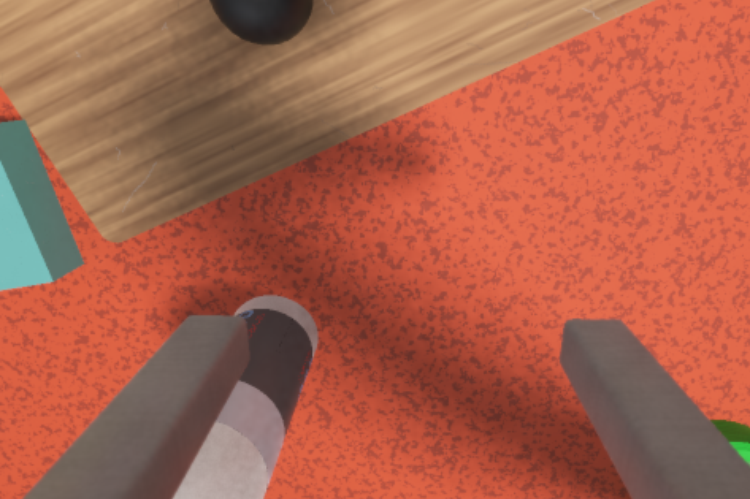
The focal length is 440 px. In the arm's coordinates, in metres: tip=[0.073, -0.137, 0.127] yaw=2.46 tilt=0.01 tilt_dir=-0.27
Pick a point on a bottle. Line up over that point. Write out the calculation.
Bottle: pixel (254, 409)
Spot straight below the gripper: (409, 188)
Gap right in the picture ≈ -0.060 m
Gap up in the picture ≈ -0.071 m
Picture right, in the arm's axes = (cos(yaw), sin(yaw)) = (cos(2.46), sin(2.46)) = (-0.777, 0.630)
Picture up, in the arm's axes = (-sin(yaw), cos(yaw)) = (-0.630, -0.777)
Move = gap right × picture right + gap up × picture up = -0.060 × (-0.777, 0.630) + (-0.071) × (-0.630, -0.777) = (0.091, 0.017) m
Goal = tip + move = (0.073, -0.137) + (0.091, 0.017) = (0.164, -0.120) m
Length of the move = √(0.091² + 0.017²) = 0.093 m
Lined up before the move (within 0.02 m)? 0.093 ≥ 0.02, so no
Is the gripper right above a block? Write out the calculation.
Block: pixel (30, 216)
Spot straight below the gripper: (409, 188)
Gap right in the picture ≈ -0.187 m
Gap up in the picture ≈ -0.013 m
Picture right, in the arm's axes = (cos(yaw), sin(yaw)) = (cos(2.46), sin(2.46)) = (-0.777, 0.630)
Picture up, in the arm's axes = (-sin(yaw), cos(yaw)) = (-0.630, -0.777)
Move = gap right × picture right + gap up × picture up = -0.187 × (-0.777, 0.630) + (-0.013) × (-0.630, -0.777) = (0.153, -0.108) m
Goal = tip + move = (0.073, -0.137) + (0.153, -0.108) = (0.226, -0.245) m
Length of the move = √(0.153² + (-0.108)²) = 0.187 m
Lined up (within 0.02 m)? 0.187 ≥ 0.02, so no
